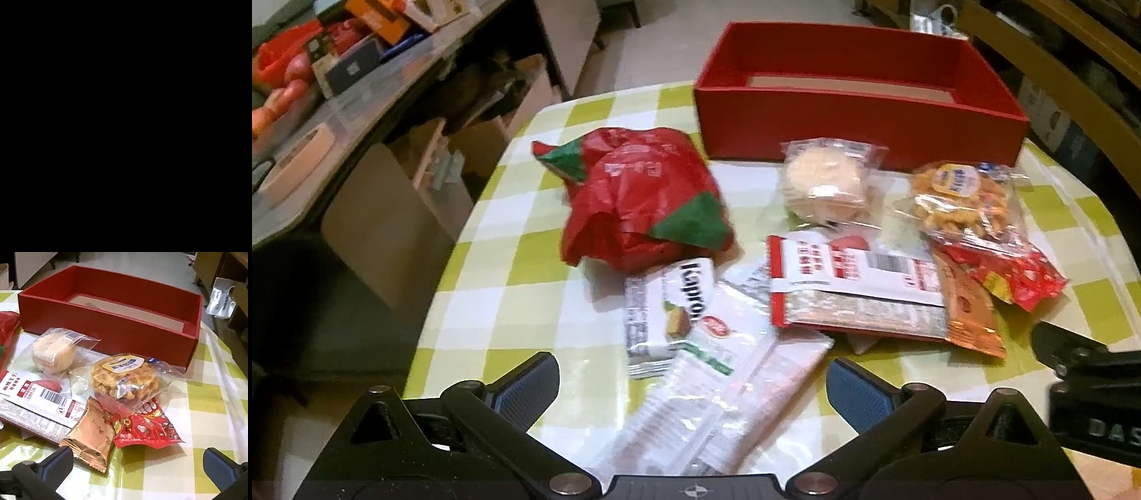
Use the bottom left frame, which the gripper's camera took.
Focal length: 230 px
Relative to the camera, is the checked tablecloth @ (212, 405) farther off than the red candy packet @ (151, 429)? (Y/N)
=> Y
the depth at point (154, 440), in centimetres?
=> 21.9 cm
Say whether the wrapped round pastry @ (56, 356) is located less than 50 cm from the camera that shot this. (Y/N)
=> Y
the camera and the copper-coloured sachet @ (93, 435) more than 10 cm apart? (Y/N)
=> Y
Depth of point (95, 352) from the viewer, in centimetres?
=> 34.4 cm
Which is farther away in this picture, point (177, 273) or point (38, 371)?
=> point (177, 273)
